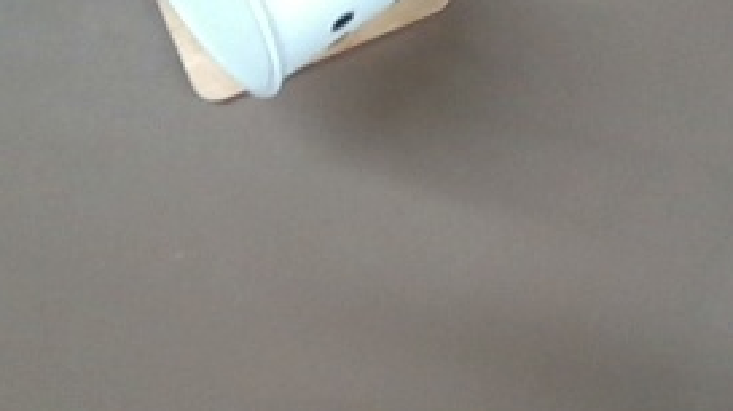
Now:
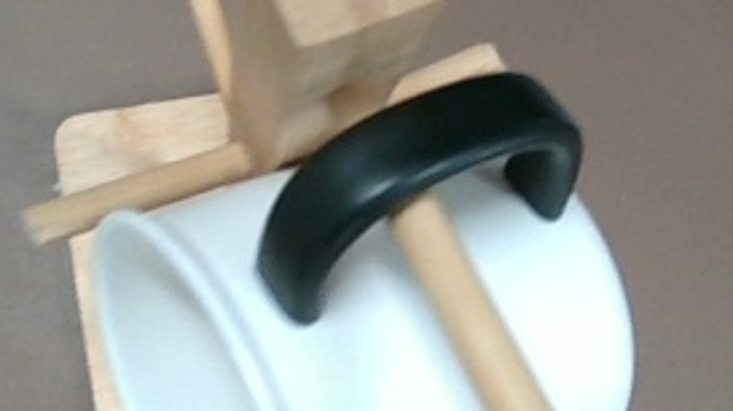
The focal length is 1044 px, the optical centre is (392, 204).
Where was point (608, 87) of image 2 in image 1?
out of view
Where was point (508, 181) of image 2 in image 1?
out of view
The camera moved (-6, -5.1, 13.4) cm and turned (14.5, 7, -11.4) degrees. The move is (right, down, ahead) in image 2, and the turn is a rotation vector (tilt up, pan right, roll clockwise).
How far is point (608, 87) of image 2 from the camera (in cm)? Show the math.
In image 1: out of view, so can't triangulate
Depth by eye ≈ 52.7 cm
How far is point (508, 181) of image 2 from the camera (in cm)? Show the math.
In image 1: out of view, so can't triangulate
Depth by eye ≈ 20.7 cm
